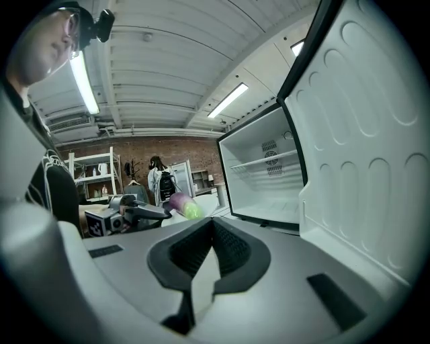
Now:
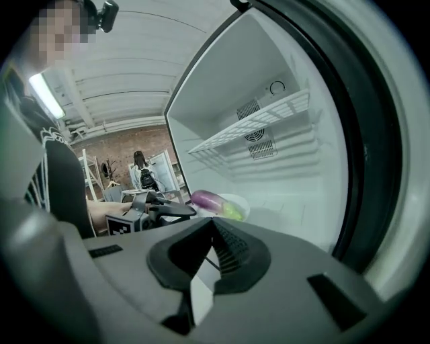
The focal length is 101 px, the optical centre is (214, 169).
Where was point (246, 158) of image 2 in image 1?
[265, 174]
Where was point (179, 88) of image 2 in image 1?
[235, 131]
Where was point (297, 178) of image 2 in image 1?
[295, 188]
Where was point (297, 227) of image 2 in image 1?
[292, 212]
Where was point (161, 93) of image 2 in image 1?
[187, 108]
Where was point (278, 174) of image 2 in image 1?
[284, 186]
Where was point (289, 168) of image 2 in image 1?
[290, 182]
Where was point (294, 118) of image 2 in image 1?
[295, 154]
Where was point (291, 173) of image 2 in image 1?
[291, 185]
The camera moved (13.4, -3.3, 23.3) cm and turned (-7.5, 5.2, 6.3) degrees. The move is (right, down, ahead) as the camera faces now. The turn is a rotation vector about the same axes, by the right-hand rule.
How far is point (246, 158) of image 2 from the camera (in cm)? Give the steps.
In image 1: (265, 174)
Lens distortion: small
Without the rotation = (265, 174) rotated by (7.5, -5.2, -6.3) degrees = (254, 156)
Shift in x = 254 - 246 = 8 px, too small to triangulate
Depth ≈ 39.7 cm
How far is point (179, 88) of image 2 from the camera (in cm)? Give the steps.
In image 1: (235, 131)
Lens distortion: too large to triangulate
Depth ≈ 23.0 cm
